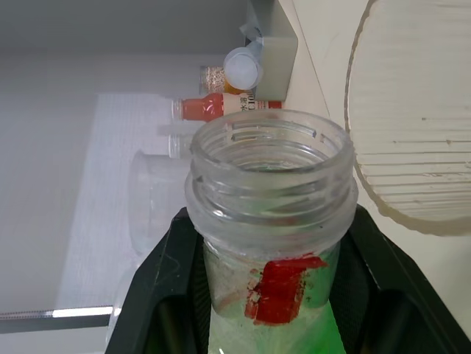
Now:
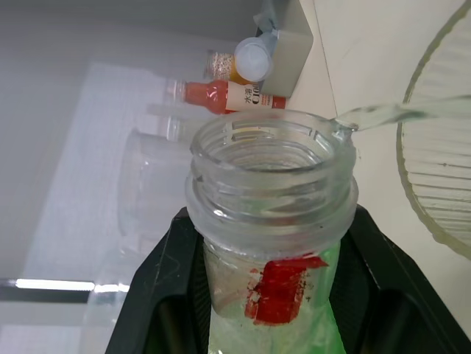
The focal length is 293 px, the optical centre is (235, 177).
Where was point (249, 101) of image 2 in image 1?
[245, 109]
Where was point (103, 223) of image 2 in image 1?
[121, 246]
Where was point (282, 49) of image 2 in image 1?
[269, 54]
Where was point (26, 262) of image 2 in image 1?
[53, 293]
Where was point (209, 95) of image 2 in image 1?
[206, 109]
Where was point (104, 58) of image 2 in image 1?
[105, 88]
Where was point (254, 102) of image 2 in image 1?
[250, 109]
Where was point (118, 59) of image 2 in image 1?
[118, 87]
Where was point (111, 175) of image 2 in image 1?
[124, 199]
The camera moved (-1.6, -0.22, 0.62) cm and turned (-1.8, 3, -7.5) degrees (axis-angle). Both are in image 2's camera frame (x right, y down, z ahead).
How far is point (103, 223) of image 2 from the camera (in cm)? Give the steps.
In image 1: (121, 246)
Lens distortion: small
Corrected for the turn = (121, 246) rotated by (1.8, -3, 7.5) degrees = (96, 221)
Parallax in x = 96 − 103 = -7 px, too small to triangulate
Estimated depth ≈ 66.0 cm
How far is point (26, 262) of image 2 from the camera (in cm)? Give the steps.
In image 1: (53, 293)
Lens distortion: small
Corrected for the turn = (53, 293) rotated by (1.8, -3, 7.5) degrees = (20, 260)
Parallax in x = 20 − 26 = -6 px, too small to triangulate
Estimated depth ≈ 60.6 cm
